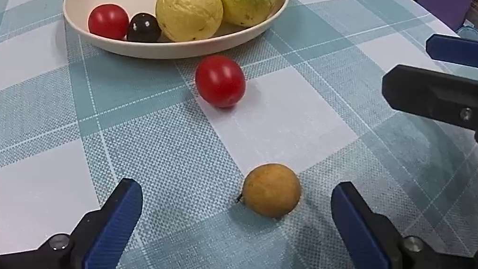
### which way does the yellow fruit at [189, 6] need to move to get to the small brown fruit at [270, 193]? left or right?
right

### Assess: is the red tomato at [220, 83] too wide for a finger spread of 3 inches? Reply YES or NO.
NO.

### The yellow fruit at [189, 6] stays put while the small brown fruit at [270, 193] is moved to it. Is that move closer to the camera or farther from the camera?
farther

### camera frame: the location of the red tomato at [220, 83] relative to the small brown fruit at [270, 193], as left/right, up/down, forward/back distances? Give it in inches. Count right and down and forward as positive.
(-0.9, -1.9, 1.6)

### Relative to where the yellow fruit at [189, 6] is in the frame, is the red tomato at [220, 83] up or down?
down

